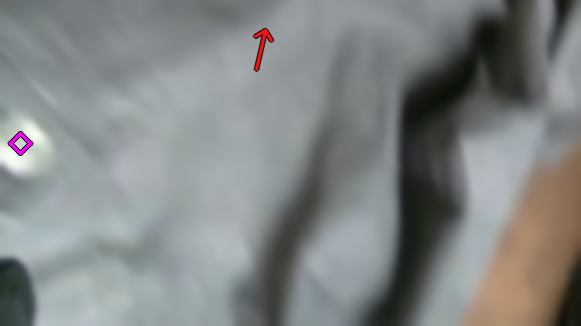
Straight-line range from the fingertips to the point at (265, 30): 17 cm.
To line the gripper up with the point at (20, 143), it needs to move 9 cm left.
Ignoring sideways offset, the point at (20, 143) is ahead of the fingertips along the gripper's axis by 9 cm.
